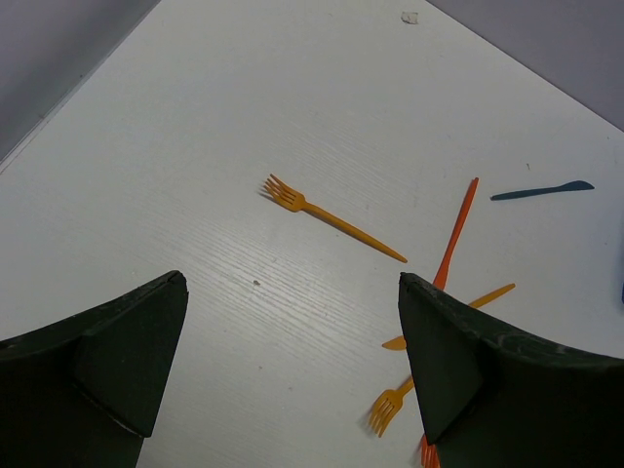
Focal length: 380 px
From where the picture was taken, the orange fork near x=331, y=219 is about 41.5cm away.
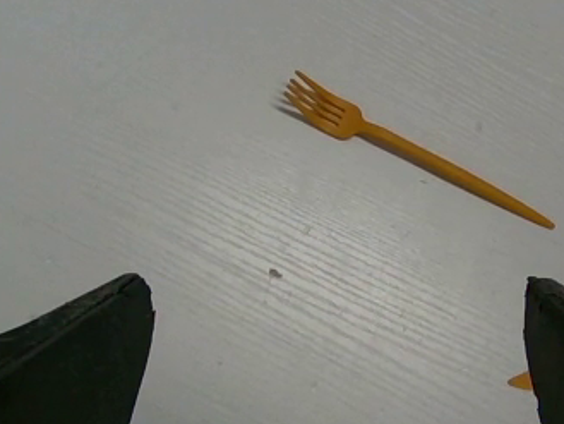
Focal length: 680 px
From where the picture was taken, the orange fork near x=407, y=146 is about 38.5cm away.
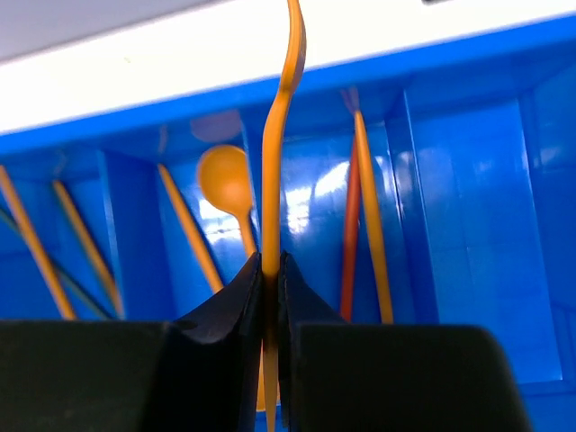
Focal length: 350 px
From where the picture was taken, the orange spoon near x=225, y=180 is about 22.6cm away.
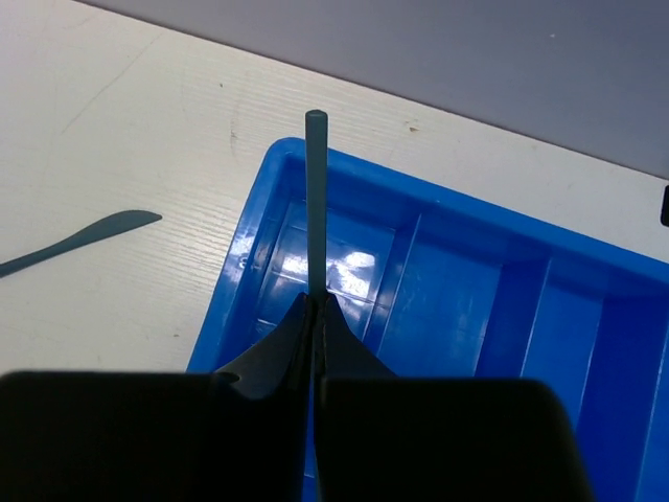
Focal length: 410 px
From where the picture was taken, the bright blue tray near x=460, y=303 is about 29.3cm away.
